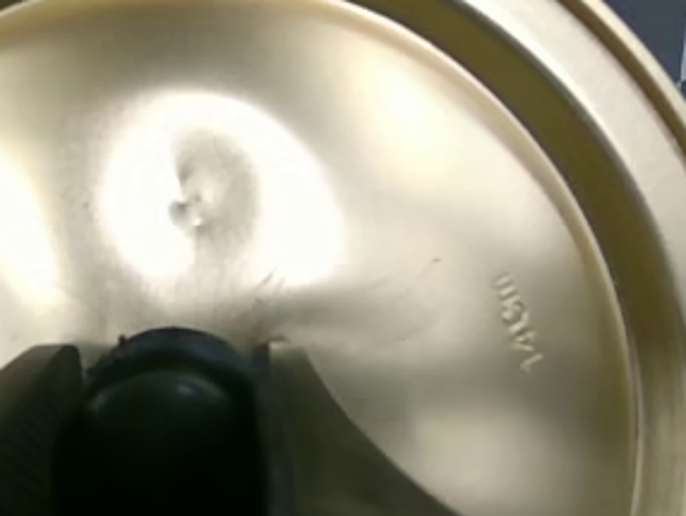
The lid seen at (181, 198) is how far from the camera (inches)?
5.5in

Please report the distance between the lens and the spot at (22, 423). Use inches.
4.0in

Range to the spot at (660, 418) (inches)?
5.6in

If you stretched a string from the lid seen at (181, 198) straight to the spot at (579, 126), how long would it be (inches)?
2.3in

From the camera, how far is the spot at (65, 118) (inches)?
5.4in

